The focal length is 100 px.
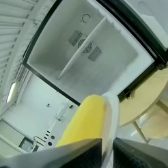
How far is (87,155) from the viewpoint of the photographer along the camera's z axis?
0.080 meters

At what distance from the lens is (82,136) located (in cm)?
12.2

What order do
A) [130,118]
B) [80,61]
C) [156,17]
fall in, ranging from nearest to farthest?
1. [156,17]
2. [130,118]
3. [80,61]

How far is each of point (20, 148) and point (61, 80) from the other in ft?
19.027

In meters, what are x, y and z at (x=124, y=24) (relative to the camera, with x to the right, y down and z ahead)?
(0.137, -0.220, 0.327)

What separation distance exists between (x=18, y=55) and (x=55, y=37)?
139.85 inches

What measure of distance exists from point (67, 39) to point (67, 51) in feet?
0.236

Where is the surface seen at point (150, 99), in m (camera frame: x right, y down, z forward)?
(0.231, 0.053, 0.309)

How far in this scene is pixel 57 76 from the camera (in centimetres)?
53.8

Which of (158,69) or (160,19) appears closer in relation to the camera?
(160,19)

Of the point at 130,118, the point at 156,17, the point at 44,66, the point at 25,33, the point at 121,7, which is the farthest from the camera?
the point at 25,33

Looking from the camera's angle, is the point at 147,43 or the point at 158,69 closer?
the point at 147,43

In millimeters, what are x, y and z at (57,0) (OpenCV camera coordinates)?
(-111, -308, 337)

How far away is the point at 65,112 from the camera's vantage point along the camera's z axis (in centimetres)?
491.7

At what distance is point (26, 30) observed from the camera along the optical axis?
109.59 inches

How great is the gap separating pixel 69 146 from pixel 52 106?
5.390 meters

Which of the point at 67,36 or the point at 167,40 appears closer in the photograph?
the point at 167,40

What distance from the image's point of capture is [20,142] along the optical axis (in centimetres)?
469.0

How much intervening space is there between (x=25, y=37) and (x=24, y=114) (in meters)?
4.159

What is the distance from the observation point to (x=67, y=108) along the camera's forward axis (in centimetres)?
482.0

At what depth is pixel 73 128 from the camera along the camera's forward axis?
13.2 centimetres

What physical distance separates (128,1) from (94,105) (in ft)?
1.086

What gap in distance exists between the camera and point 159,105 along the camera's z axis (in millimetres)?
457
